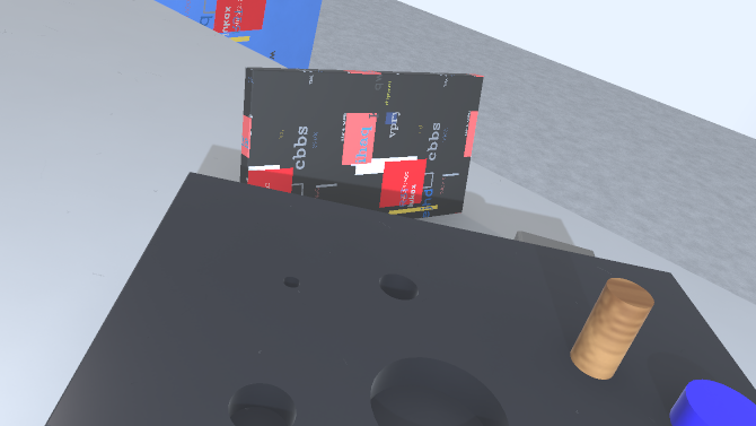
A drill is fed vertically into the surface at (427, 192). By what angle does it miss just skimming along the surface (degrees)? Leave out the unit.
13
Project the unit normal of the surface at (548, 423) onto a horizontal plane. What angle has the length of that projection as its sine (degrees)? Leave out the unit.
0
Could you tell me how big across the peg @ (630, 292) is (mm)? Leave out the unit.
13
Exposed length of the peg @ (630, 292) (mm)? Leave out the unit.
26
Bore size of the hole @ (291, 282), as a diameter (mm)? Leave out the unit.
5
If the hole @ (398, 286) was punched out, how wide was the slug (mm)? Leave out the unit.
13
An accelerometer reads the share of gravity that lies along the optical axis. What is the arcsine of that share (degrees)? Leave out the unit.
29
